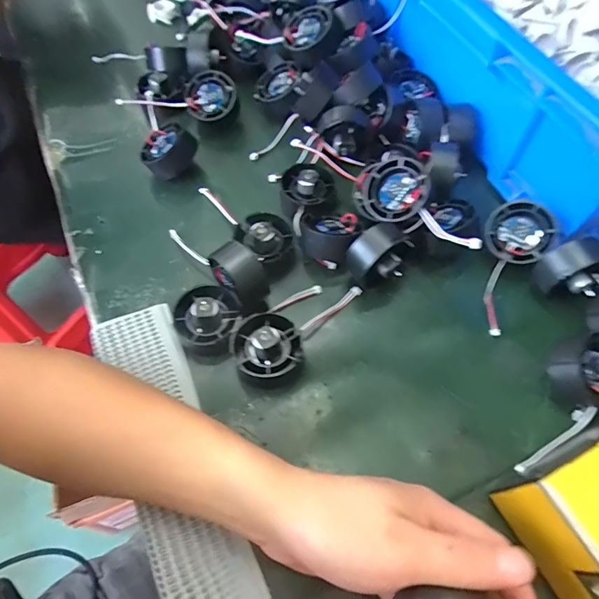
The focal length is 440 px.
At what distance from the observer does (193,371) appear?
34.3cm

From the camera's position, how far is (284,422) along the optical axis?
0.31 m

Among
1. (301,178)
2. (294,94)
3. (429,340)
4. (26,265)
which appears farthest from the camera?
(26,265)

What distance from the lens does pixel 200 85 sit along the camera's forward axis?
461 millimetres

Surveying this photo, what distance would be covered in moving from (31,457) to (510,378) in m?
0.34

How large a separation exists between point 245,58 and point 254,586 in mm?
512

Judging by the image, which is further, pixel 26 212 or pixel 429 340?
pixel 26 212

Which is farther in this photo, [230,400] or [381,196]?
[381,196]

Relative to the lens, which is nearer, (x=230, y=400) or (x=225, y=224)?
(x=230, y=400)

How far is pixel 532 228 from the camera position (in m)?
0.36

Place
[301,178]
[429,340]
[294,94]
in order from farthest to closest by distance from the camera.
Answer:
[294,94] → [301,178] → [429,340]

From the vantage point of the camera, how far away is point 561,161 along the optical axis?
0.35 meters

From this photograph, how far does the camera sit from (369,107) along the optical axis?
1.435ft

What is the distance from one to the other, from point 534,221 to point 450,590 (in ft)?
0.95

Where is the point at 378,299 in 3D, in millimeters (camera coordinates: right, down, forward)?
(67, 0, 373)

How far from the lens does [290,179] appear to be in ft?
1.36

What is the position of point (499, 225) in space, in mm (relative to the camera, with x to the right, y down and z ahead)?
(170, -63, 372)

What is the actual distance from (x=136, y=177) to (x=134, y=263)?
3.61 inches

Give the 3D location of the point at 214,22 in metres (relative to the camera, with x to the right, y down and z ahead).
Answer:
(-0.100, -0.328, 0.515)

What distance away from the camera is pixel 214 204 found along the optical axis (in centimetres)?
43.2

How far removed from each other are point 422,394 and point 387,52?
0.37m

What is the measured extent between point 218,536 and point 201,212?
28.7 cm

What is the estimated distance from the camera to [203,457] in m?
0.24
